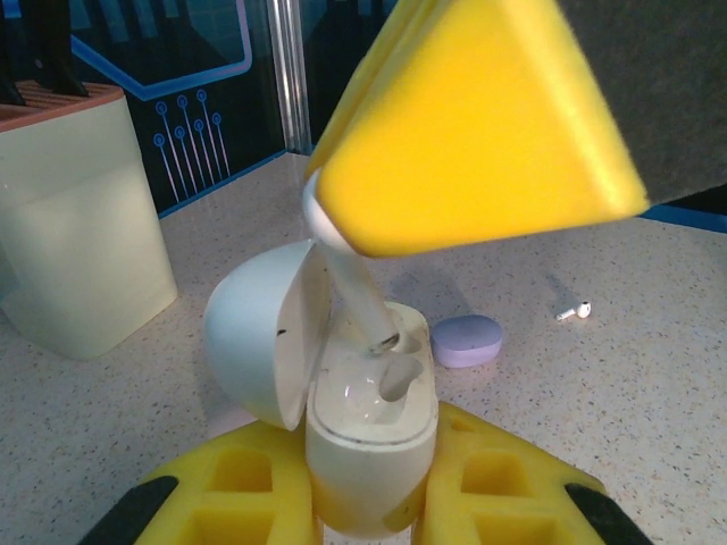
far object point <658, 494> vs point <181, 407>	Point <181, 407>
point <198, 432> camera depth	32 cm
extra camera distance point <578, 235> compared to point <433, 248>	47 cm
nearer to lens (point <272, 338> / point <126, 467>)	Point <272, 338>
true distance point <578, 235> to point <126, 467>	51 cm
